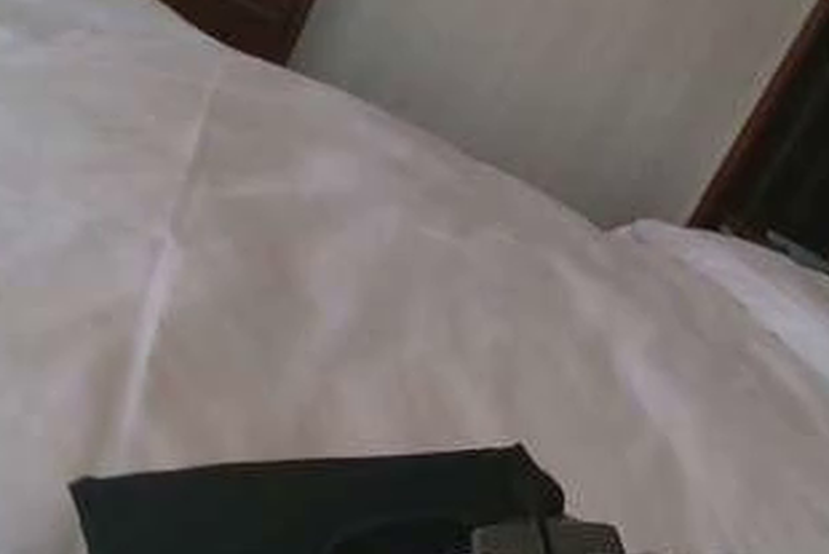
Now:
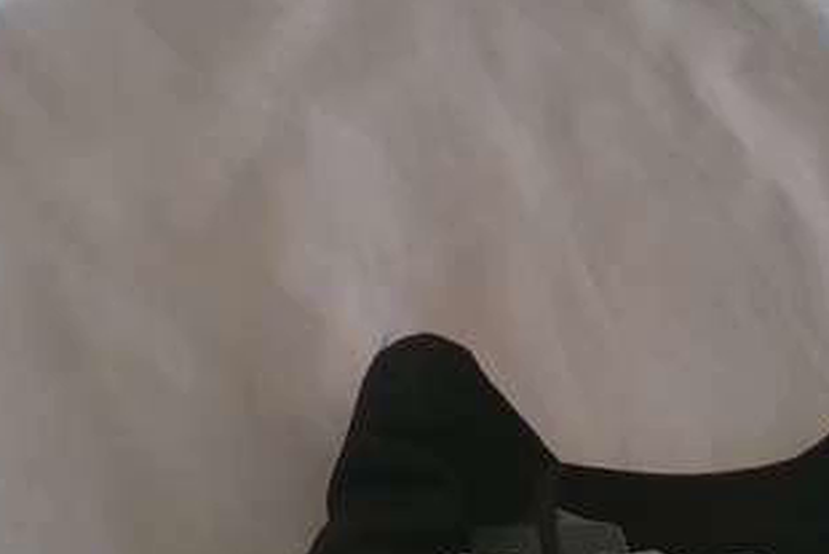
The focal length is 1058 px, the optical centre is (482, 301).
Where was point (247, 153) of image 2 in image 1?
[302, 406]
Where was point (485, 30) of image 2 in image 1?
[456, 323]
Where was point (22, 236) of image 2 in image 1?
[191, 448]
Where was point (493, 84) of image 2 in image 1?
[459, 362]
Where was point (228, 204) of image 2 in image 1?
[293, 436]
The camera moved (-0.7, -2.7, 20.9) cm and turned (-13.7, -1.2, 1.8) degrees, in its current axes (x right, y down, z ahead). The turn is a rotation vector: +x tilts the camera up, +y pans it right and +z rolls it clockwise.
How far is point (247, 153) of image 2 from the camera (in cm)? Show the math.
Match in image 1: (302, 406)
Lens distortion: small
Corrected for the turn = (302, 406) rotated by (13.7, 1.2, -1.8) degrees = (323, 157)
Shift in x = 323 - 247 = 76 px
Pixels from centre = 323 - 482 = -159 px
Depth = (focal length * move right - pixels from centre * move ahead) / shift = (1058 * (-0.7) - (-159) * 20.9) / 76 = (-740.6 - (-3323.1)) / 76 = 2582.5 / 76 = 34.0 cm
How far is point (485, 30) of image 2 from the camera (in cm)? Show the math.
Match in image 1: (456, 323)
Lens distortion: small
Corrected for the turn = (456, 323) rotated by (13.7, 1.2, -1.8) degrees = (475, 67)
Shift in y = 67 - 30 = 37 px
Pixels from centre = 67 - 301 = -234 px
Depth = (focal length * move down - pixels from centre * move ahead) / shift = (1058 * (-2.7) - (-234) * 20.9) / 37 = (-2856.6 - (-4890.6)) / 37 = 2034 / 37 = 55.0 cm
